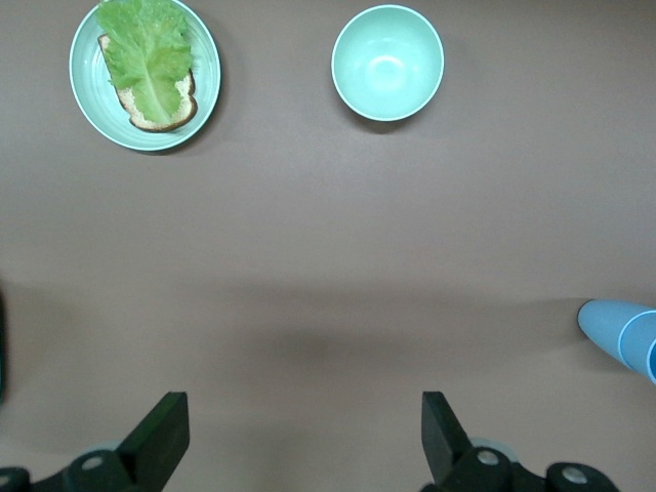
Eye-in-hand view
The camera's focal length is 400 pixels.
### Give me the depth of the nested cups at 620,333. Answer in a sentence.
The nested cups at 620,333 sit about 469 millimetres away.

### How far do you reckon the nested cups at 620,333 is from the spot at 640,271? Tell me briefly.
Looks like 140 millimetres.

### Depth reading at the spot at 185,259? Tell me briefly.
572 millimetres.

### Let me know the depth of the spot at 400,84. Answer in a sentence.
I'd estimate 521 millimetres.

